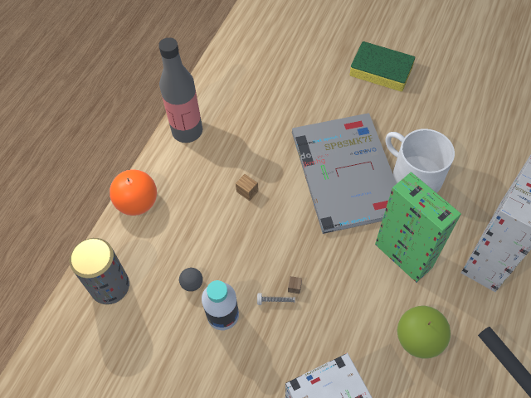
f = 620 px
1. how far between the mug at <422, 156> and the can at <99, 270>
A: 61.0 centimeters
B: 43.2 centimeters
A
2. Estimate the real-world distance between the ball at <191, 279> and the sponge at <382, 65>.
A: 30.4 centimeters
B: 57.0 centimeters
B
3. Please give distance of the spot at <144, 196> from the spot at <17, 61>.
A: 153.4 centimeters
B: 296.2 centimeters
A
4. which is nearer, the can at <99, 270> or the mug at <422, 156>
A: the mug
B: the can
B
5. Depth estimate for the ball at <191, 279>, please.
A: 99.2 centimeters
B: 21.0 centimeters
C: 45.6 centimeters
D: 215.7 centimeters
A
6. Depth ordering question: the sponge at <382, 65> in front of the spot at <384, 252> relative to the camera?
A: Yes
B: No
B
7. Which of the spot at <391, 77> and the spot at <84, 371> is at the greater distance from the camera?
A: the spot at <391, 77>
B: the spot at <84, 371>
A
